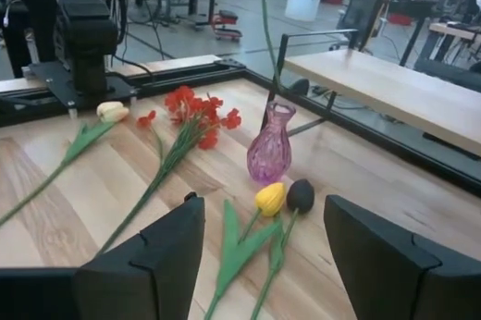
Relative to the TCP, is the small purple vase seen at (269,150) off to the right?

Yes.

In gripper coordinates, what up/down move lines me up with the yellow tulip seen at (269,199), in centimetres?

Down: 11.9 centimetres.

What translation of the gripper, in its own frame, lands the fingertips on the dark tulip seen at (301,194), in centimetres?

Right: 6.9 centimetres; down: 12.2 centimetres; forward: 23.7 centimetres.

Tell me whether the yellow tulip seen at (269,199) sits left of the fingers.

No.

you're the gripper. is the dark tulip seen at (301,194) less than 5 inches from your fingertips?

No.

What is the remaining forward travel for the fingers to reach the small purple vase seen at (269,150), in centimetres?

27.5 centimetres.

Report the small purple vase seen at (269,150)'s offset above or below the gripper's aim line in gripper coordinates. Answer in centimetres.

Down: 7.7 centimetres.

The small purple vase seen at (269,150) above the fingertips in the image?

Yes.

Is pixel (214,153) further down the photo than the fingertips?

No.

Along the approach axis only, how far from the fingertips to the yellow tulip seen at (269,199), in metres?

0.221 metres.

